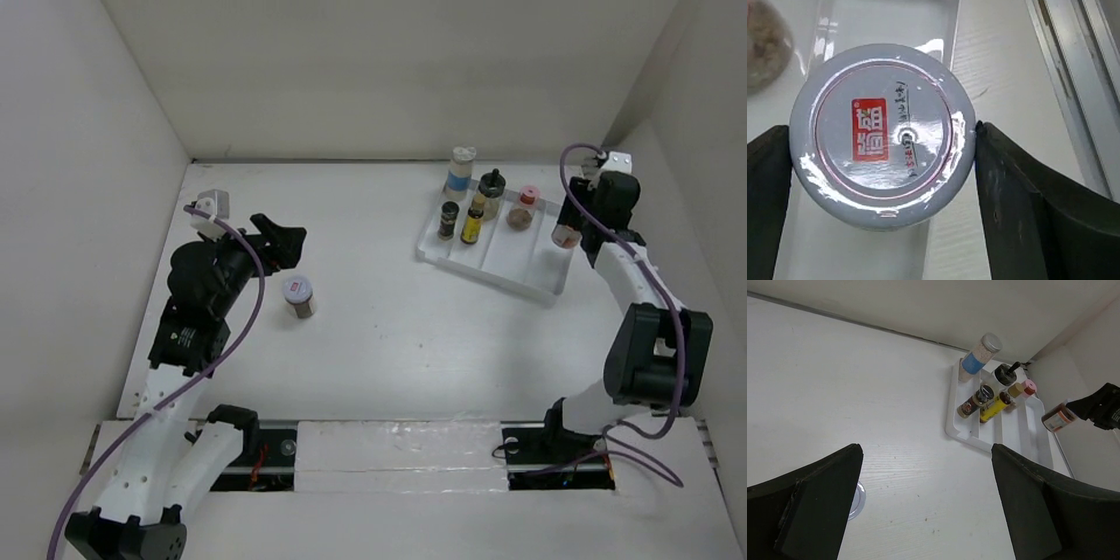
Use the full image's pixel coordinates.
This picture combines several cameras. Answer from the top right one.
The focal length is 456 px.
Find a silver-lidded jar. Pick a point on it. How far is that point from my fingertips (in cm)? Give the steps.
Where the fingertips would meet: pixel (884, 134), depth ≈ 14.9 cm
Silver-lidded jar: pixel (881, 124), depth ≈ 14.6 cm
Ahead = object depth - fingertip depth = 14.6 - 14.9 = -0.3 cm
Right of the fingertips ≈ -0.1 cm
Down from the fingertips ≈ -0.4 cm
Total distance = sqrt(ahead^2 + right^2 + down^2) = sqrt((-0.3)^2 + (-0.1)^2 + (-0.4)^2) = 0.5 cm
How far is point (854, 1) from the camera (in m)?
0.325
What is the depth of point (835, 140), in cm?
14.4
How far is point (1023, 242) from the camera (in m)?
0.090
